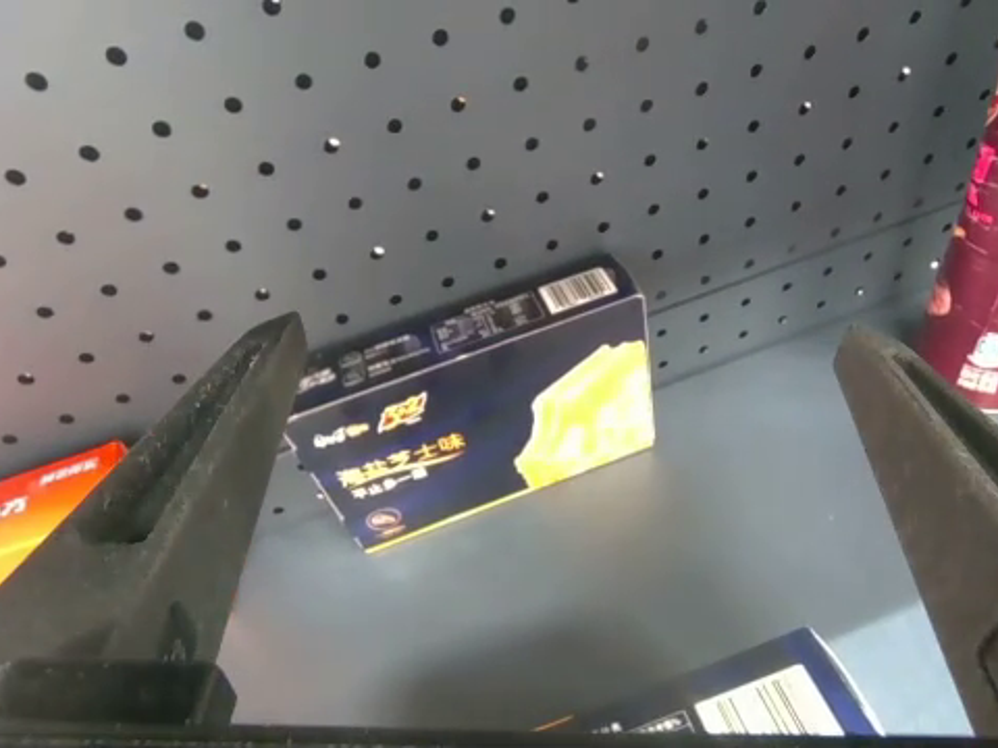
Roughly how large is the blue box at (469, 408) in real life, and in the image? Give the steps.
Real size ~ 16.7 cm
Edge pixels: (304, 465), (645, 349)
Size in pixels = sqrt((645 - 304)**2 + (465 - 349)**2) = 360 px
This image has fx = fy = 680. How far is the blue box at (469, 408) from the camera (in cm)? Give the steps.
Distance from the camera = focal length * real size / size in pixels = 680 * 16.7 / 360 = 31.5 cm
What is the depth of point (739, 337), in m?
0.41
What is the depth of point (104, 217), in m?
0.26
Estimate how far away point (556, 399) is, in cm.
33.1
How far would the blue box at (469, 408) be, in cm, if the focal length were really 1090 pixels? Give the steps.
Distance from the camera = focal length * real size / size in pixels = 1090 * 16.7 / 360 = 50.6 cm
